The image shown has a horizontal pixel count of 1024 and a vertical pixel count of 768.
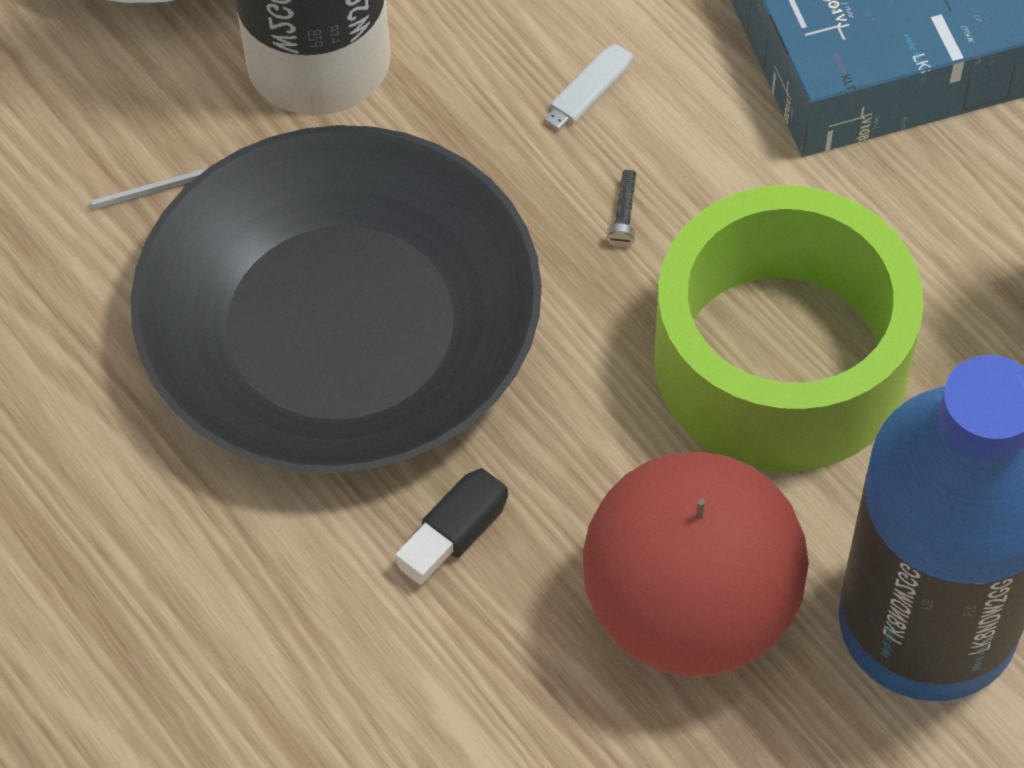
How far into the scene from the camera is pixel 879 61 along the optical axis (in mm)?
1016

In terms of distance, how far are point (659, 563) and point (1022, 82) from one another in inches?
11.60

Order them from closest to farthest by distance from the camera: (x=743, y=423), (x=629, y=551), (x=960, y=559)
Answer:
(x=960, y=559)
(x=629, y=551)
(x=743, y=423)

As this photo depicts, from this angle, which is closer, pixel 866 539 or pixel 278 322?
pixel 866 539

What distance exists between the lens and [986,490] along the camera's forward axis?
2.659 ft

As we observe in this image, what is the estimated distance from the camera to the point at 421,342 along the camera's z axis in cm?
99.4

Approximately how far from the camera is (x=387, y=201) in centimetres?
102.1

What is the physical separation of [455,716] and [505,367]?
135mm

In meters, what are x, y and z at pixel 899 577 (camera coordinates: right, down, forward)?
(0.128, 0.064, 0.852)

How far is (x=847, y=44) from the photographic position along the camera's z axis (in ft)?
3.347

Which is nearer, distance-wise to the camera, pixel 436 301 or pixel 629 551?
pixel 629 551

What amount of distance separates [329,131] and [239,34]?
3.31 inches

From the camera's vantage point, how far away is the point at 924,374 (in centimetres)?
98.7

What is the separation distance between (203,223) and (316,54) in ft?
0.267

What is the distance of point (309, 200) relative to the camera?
1.022 m

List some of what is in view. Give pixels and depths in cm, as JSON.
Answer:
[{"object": "bolt", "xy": [623, 215], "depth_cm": 101.7}]

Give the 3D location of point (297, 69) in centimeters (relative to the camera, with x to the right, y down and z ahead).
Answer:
(-8.6, -12.6, 102.9)

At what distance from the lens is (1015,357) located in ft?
3.250
